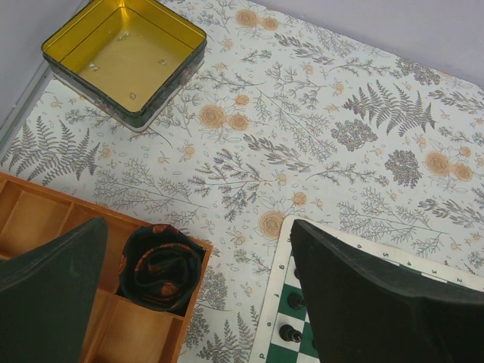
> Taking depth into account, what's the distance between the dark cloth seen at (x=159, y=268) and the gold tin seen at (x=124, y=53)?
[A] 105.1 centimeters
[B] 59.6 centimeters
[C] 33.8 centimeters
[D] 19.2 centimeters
[C]
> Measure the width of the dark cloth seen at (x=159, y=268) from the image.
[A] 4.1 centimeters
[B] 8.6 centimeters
[B]
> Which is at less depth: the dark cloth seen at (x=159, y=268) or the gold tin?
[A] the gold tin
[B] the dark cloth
[B]
